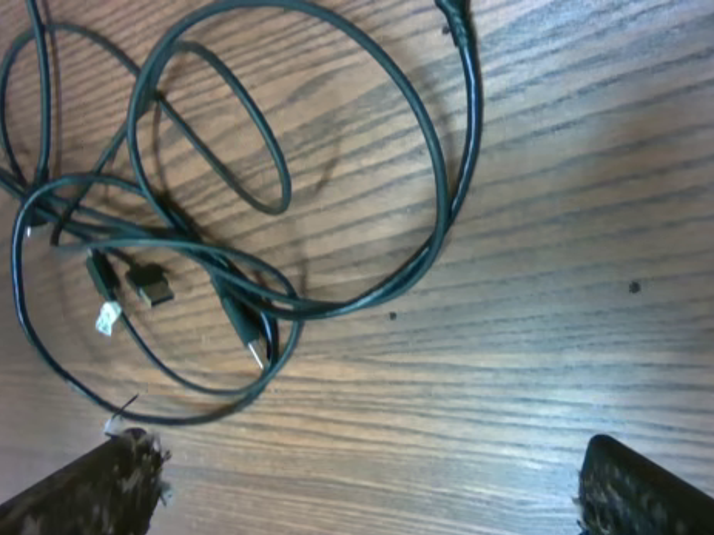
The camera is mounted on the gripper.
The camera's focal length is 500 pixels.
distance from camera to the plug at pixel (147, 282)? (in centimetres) 25.6 cm
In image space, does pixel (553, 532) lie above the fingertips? no
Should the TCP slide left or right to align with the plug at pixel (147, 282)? left
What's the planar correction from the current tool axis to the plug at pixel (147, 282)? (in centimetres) left 12.0 cm, down 3.9 cm
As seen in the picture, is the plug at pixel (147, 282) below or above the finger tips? above
